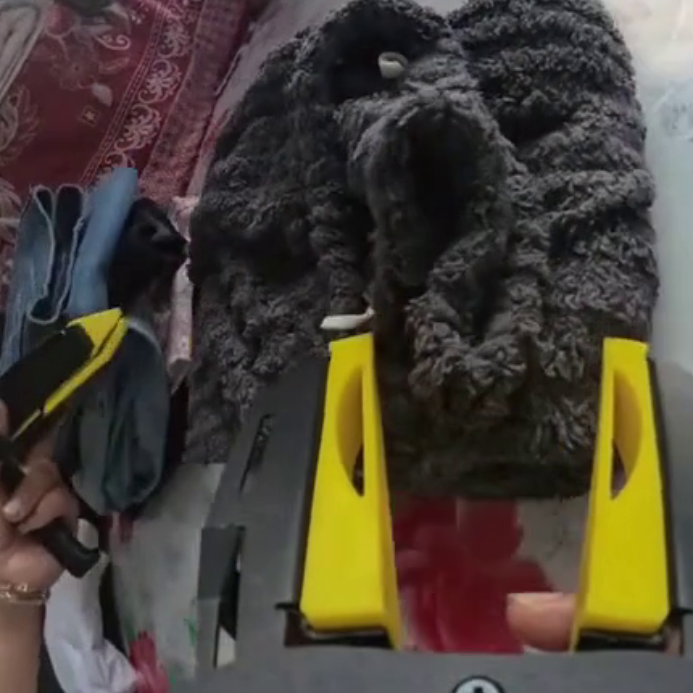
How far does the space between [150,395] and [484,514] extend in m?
0.444

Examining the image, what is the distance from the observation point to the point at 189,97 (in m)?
1.166

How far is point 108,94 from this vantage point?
1.065 metres

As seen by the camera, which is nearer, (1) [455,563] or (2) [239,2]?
(1) [455,563]

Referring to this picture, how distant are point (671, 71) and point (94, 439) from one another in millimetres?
736

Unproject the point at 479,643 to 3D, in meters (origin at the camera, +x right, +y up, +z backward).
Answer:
(0.072, -0.183, -0.234)

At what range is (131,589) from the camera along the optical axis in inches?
28.31

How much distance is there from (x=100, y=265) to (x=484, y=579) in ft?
1.525

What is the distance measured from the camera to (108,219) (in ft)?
1.650

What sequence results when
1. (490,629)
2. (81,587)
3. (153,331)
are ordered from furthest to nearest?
(81,587) → (153,331) → (490,629)

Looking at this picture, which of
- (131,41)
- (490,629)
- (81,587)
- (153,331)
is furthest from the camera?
(131,41)

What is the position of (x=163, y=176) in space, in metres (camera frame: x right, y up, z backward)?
(-0.489, 0.430, -1.114)

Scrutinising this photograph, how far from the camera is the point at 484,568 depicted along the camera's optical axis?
249 mm

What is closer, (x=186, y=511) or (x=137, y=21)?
(x=186, y=511)

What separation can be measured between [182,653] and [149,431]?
0.304 m

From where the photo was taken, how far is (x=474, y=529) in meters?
0.263

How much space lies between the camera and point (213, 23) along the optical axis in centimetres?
120.9

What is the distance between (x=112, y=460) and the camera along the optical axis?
0.603 metres

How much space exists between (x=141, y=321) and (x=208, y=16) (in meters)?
1.224

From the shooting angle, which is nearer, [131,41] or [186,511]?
[186,511]

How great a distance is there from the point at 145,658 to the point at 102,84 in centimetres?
130.6

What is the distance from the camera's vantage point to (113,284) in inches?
18.62

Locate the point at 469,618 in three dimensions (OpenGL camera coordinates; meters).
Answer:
(0.069, -0.171, -0.246)
